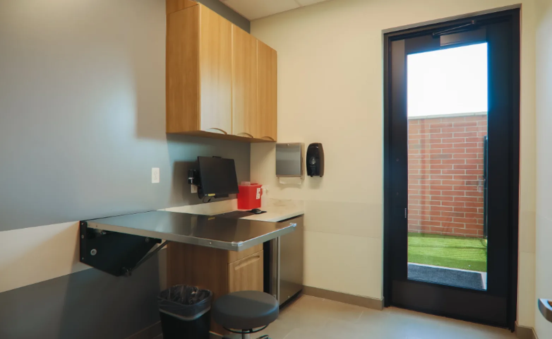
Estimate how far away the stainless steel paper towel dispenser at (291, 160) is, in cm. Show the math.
Edge pixels: (289, 142), (289, 176)
Actual span ≈ 35.9 cm
Apparent span = 176 − 142 = 34 px
Focal length ≈ 310 px
Distance from the camera = focal length × actual span ÷ apparent span = 310 × 35.9 ÷ 34 = 327.3 cm
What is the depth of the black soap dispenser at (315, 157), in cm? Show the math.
Edge pixels: (315, 142), (315, 176)
Actual span ≈ 33.4 cm
Apparent span = 176 − 142 = 34 px
Distance from the camera = focal length × actual span ÷ apparent span = 310 × 33.4 ÷ 34 = 304.5 cm
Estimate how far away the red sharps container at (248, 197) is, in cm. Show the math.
Edge pixels: (249, 181), (249, 209)
Actual span ≈ 28.9 cm
Apparent span = 209 − 181 = 28 px
Distance from the camera = focal length × actual span ÷ apparent span = 310 × 28.9 ÷ 28 = 320.0 cm
